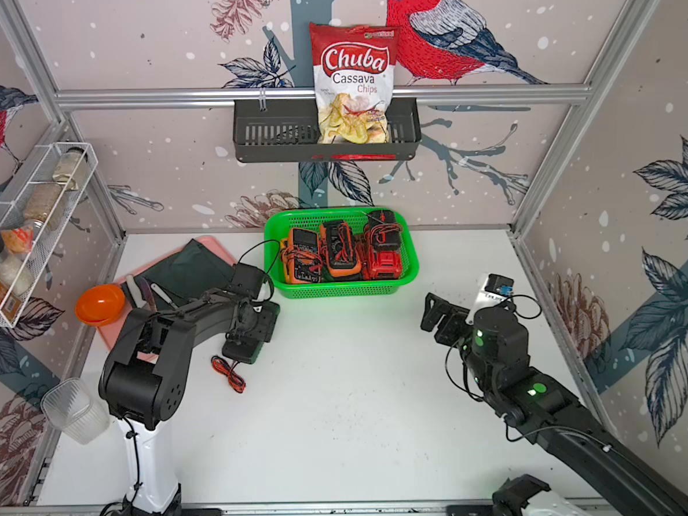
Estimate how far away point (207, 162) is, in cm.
112.7
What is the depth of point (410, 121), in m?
0.946
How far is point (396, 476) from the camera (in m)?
0.828
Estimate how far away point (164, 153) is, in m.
1.088
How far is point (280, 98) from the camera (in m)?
0.981
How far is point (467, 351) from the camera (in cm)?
65.8
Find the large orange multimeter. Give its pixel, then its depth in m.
(350, 270), 1.043 m
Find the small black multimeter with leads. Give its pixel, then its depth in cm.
(384, 233), 102.6 cm
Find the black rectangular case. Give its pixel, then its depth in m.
(341, 255), 1.005 m
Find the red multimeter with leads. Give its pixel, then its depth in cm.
(382, 245), 102.1 cm
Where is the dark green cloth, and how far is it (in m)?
(192, 270), 1.130 m
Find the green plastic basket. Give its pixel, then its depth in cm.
(278, 222), 114.4 cm
